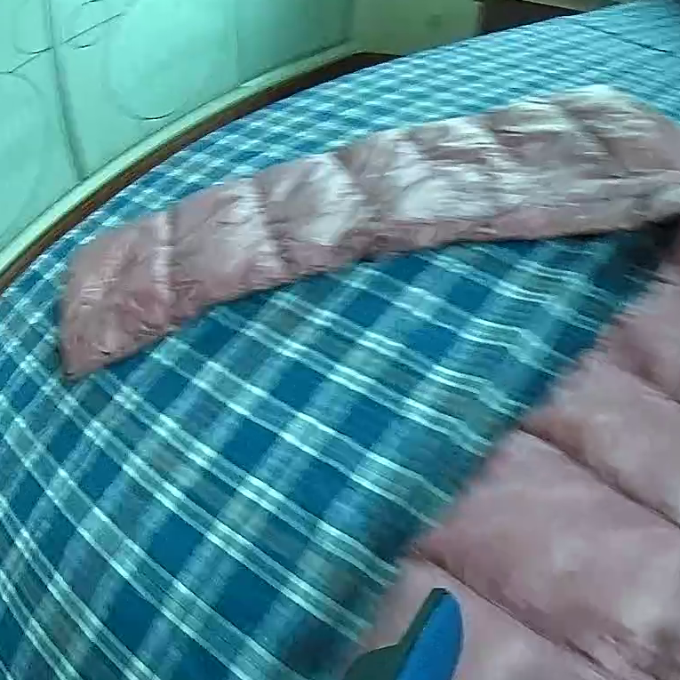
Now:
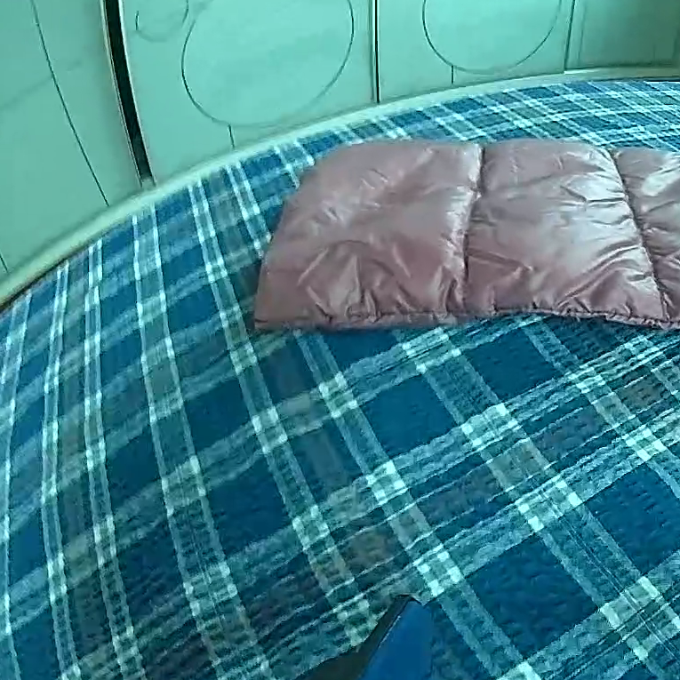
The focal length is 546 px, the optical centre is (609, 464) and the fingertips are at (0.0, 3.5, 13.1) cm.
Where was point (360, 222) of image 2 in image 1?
[108, 293]
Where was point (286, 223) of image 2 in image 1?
[64, 313]
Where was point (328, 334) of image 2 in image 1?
[111, 367]
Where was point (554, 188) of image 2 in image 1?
[212, 223]
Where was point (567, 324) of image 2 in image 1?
[236, 303]
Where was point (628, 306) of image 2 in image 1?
[264, 278]
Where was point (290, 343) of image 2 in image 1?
[91, 383]
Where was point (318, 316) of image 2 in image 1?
[103, 357]
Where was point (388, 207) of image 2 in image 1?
[121, 278]
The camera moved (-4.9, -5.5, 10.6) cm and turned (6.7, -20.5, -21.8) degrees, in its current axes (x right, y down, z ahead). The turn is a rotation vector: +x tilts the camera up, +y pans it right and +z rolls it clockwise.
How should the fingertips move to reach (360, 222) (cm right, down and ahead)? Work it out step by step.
Match in image 1: (108, 293)
Lens distortion: too large to triangulate
Depth by eye ≈ 15.6 cm
Right of the camera ≈ -8.3 cm
Down from the camera ≈ -8.1 cm
Offset = (right, down, depth) - fingertips = (-8.3, -8.1, 15.6) - (0.0, 3.5, 13.1) = (-8.3, -11.6, 2.5) cm
Would closing now pinch that exact spot? no
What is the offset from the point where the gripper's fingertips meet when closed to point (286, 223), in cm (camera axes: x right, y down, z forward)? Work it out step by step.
Match in image 1: (64, 313)
Lens distortion: too large to triangulate
Depth by eye ≈ 15.3 cm
Right of the camera ≈ -11.3 cm
Down from the camera ≈ -8.4 cm
Offset = (right, down, depth) - fingertips = (-11.3, -8.4, 15.3) - (0.0, 3.5, 13.1) = (-11.3, -11.9, 2.2) cm
Would closing now pinch that exact spot? no
